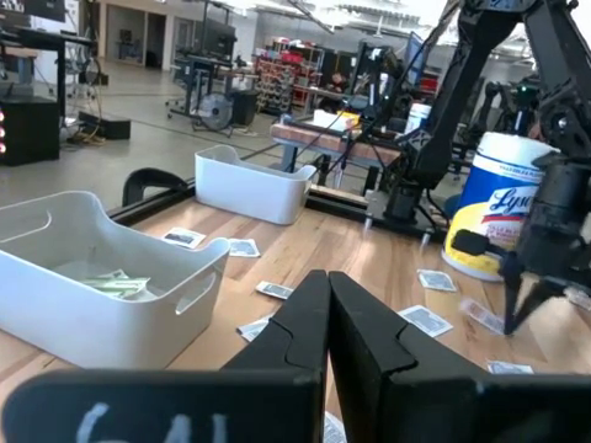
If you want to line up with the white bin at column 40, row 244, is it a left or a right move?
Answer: left
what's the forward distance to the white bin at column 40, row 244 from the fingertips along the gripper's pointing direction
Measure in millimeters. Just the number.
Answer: 263
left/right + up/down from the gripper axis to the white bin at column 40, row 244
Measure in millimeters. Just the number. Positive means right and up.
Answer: (-263, -93)
